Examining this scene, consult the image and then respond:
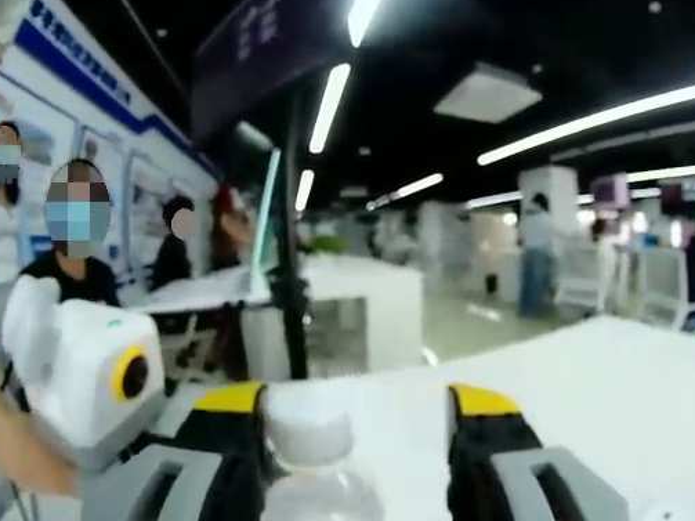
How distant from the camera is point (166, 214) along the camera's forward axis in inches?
65.58

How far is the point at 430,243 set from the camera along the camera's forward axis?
504.1 centimetres

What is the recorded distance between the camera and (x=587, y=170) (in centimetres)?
379.9

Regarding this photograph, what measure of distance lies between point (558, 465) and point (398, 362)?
2034mm

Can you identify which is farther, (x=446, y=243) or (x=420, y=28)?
(x=446, y=243)

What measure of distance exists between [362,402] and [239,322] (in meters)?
1.503

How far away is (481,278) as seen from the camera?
174.66 inches

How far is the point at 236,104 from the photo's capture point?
0.558 metres

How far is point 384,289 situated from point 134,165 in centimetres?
247.7

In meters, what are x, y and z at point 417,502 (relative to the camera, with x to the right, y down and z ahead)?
(0.061, 0.216, 0.191)

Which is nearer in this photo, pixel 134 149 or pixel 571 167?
pixel 134 149

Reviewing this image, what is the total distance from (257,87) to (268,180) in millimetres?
234

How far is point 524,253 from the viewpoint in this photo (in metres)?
2.926

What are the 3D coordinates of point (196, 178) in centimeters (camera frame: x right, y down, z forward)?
(-225.1, -121.2, 385.6)

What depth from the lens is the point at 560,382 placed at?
348mm

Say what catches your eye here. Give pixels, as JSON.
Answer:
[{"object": "bottle cap", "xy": [307, 436]}]

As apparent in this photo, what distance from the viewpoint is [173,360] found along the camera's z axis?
59.06 inches

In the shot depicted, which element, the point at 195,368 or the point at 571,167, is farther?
the point at 571,167
